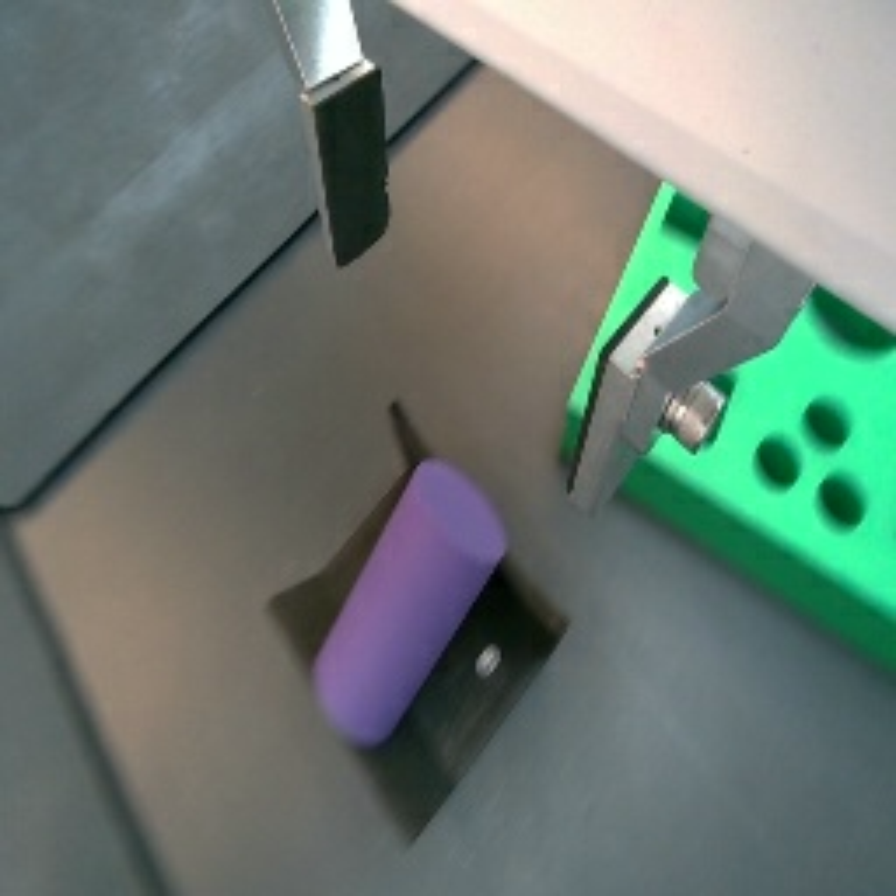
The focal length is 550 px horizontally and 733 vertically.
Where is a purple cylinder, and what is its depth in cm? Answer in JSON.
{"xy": [442, 540], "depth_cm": 23.0}
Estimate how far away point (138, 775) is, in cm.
31.3
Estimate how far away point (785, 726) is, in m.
0.288
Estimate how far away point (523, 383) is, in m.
0.361
